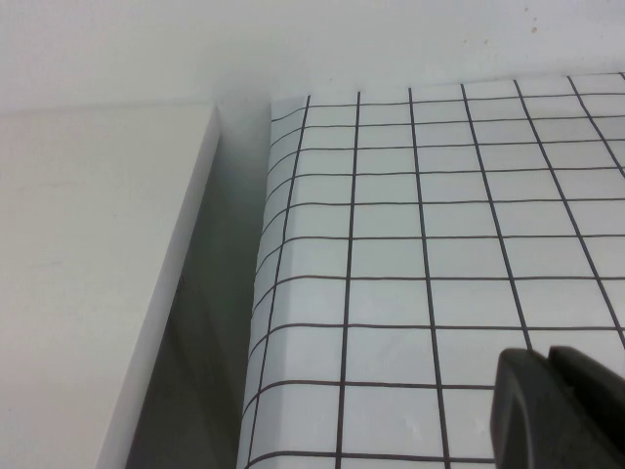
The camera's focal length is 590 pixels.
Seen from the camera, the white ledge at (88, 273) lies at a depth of 37.7 cm.
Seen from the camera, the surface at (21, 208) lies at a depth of 44.6 cm.
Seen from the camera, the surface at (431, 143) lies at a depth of 45.1 cm.
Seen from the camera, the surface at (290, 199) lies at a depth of 41.0 cm.
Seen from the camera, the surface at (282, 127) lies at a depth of 50.6 cm.
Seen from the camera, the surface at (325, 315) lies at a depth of 31.6 cm.
